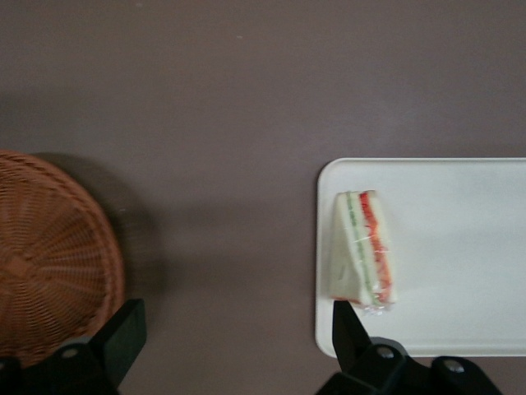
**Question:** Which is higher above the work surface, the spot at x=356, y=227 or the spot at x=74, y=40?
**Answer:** the spot at x=356, y=227

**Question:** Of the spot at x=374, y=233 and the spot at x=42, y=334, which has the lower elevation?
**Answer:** the spot at x=42, y=334

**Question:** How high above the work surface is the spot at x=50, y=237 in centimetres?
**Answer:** 1.8 centimeters

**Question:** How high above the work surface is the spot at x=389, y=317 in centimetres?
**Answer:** 0.0 centimeters

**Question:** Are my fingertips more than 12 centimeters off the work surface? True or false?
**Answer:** true

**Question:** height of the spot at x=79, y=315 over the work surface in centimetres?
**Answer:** 1.7 centimeters

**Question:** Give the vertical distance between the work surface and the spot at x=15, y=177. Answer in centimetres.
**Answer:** 2.9 centimeters

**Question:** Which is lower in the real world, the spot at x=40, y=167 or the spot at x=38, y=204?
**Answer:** the spot at x=38, y=204

